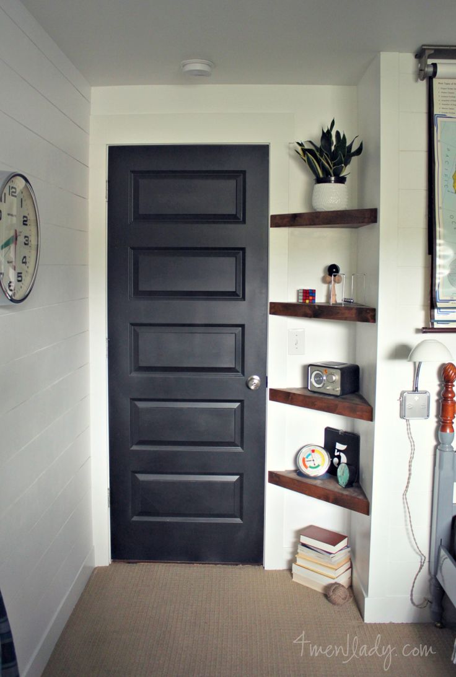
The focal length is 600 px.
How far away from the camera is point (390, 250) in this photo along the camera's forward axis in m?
2.49

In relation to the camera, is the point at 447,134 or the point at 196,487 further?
the point at 196,487

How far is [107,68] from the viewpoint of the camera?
2623mm

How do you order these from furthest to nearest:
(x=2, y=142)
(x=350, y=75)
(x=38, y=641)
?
1. (x=350, y=75)
2. (x=38, y=641)
3. (x=2, y=142)

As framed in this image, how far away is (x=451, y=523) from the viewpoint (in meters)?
2.53

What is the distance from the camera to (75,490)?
2.73 meters

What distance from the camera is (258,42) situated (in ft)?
7.64

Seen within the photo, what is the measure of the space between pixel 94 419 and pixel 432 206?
6.13 ft

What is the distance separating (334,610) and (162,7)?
2.54 meters

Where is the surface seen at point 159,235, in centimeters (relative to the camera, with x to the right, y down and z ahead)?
(-34, -50, 292)

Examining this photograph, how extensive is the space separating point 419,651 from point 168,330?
1.77m

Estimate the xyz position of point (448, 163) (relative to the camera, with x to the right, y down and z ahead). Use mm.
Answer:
(899, -715, 2434)

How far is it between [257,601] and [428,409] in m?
1.17

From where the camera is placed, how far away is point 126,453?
9.90 ft

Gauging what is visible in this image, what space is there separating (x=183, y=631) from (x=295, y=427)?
3.50 feet

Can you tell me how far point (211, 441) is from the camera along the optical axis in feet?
9.88

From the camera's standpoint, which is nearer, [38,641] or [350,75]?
[38,641]

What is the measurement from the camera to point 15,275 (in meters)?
1.92

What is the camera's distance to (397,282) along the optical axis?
8.21 feet

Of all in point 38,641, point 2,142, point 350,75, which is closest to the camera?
point 2,142

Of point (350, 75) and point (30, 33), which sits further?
point (350, 75)

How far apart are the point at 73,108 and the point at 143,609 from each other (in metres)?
2.25

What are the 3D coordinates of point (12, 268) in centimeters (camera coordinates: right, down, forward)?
(-68, -22, 190)
